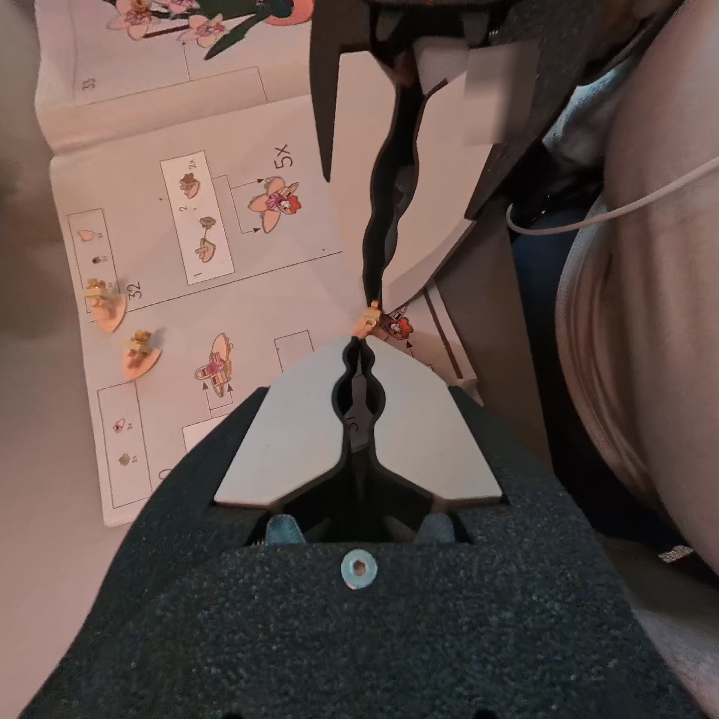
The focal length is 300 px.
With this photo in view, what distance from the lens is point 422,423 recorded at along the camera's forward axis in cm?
8.3

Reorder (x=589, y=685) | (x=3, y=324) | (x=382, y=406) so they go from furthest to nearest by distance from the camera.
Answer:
(x=3, y=324) → (x=382, y=406) → (x=589, y=685)

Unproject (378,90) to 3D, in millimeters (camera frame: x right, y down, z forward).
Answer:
(6, -94, 105)

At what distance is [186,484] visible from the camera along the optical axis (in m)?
0.07

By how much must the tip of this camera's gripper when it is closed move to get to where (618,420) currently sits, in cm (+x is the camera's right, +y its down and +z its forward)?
(14.2, 4.2, 2.1)

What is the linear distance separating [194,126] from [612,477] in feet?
1.07

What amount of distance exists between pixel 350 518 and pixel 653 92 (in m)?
0.21

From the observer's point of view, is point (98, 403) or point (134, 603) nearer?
point (134, 603)

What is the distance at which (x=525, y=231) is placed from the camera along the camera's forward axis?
6.54 inches

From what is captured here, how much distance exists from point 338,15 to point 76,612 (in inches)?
9.99

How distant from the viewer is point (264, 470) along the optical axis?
0.07 m

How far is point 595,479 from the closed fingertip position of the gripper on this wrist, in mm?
181

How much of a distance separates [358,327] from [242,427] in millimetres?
81

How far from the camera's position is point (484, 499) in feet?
0.21

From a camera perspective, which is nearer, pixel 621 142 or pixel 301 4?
pixel 621 142

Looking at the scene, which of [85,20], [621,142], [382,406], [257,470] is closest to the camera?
[257,470]

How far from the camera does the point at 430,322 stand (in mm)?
153

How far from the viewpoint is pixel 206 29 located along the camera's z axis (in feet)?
0.60

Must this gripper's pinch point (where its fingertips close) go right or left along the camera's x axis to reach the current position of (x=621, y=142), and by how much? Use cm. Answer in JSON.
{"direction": "right", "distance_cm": 11.3}

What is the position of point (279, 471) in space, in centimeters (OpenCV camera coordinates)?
(-1.9, 2.6, 7.1)

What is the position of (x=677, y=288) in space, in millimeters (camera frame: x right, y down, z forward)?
(118, -26, 112)

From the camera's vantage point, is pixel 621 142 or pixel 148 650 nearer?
pixel 148 650

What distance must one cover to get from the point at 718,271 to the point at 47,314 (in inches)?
11.14

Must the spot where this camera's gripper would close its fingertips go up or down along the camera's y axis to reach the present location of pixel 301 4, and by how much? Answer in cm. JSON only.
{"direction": "up", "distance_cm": 21.2}

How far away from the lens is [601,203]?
162 millimetres

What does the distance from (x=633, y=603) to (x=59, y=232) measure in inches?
12.41

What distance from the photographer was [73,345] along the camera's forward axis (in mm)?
150
